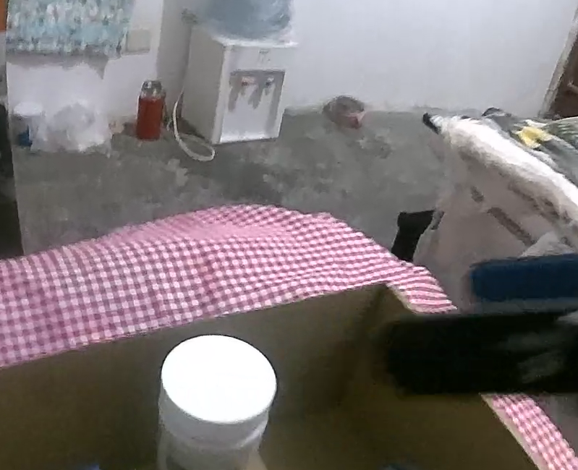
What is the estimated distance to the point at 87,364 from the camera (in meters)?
0.22

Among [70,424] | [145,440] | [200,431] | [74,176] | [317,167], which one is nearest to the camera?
[200,431]

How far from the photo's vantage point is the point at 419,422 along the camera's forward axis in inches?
11.21

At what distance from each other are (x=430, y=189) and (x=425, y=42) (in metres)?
0.72

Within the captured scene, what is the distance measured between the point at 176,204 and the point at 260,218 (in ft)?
2.95

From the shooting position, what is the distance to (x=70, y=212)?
1280 millimetres

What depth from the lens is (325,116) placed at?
199.9 centimetres

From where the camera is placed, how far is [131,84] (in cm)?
162.6

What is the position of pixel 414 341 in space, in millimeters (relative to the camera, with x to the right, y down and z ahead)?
(26, 21, 108)

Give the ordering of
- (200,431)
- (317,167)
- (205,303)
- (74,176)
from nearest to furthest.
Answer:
(200,431), (205,303), (74,176), (317,167)

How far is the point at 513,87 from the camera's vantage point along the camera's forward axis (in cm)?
248.1

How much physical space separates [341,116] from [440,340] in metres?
1.94

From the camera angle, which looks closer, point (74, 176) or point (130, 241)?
point (130, 241)

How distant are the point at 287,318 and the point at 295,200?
122.7 cm

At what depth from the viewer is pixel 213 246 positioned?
450 mm

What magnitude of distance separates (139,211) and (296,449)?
3.600 feet

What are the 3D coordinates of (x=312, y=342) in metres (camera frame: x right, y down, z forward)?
(0.013, 0.058, 0.293)

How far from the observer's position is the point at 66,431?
0.24 m

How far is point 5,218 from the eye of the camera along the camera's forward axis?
1007 mm

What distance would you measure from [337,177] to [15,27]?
1.04 meters

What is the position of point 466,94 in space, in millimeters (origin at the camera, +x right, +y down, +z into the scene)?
(809, -664, 2341)

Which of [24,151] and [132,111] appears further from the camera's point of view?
[132,111]

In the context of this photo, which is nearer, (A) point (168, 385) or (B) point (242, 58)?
(A) point (168, 385)
